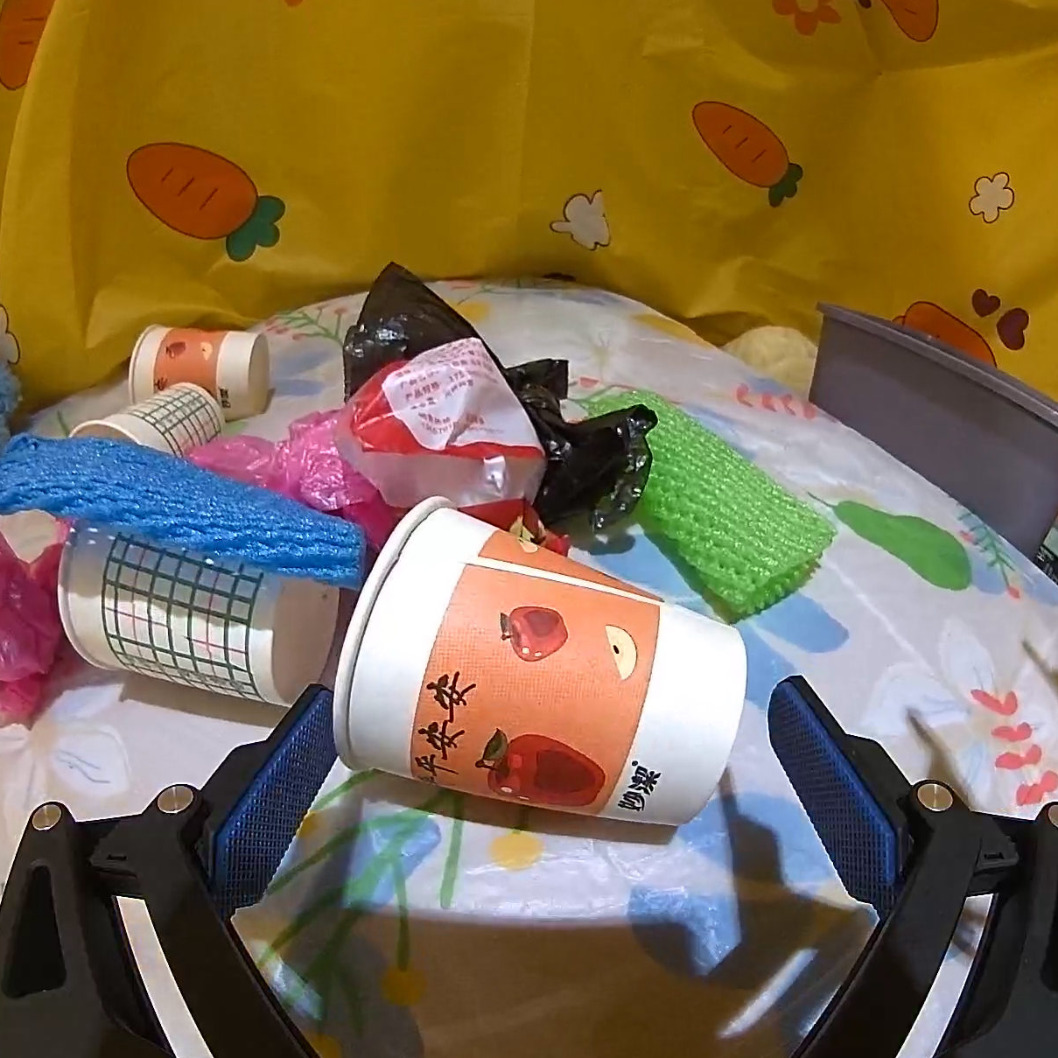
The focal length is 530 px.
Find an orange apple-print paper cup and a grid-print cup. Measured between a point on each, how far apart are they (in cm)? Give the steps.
Orange apple-print paper cup: at (536, 675), depth ≈ 10.1 cm
Grid-print cup: at (168, 615), depth ≈ 11.3 cm
Gap across the image ≈ 9.9 cm
Depth gap = 11.3 - 10.1 = 1.2 cm
Distance = sqrt(gap across the image^2 + depth gap^2) = sqrt(9.9^2 + 1.2^2) = 10.0 cm
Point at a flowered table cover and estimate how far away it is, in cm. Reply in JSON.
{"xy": [867, 648], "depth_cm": 17.9}
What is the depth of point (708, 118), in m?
0.425
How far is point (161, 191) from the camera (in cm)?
28.2
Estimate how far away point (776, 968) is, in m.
0.094
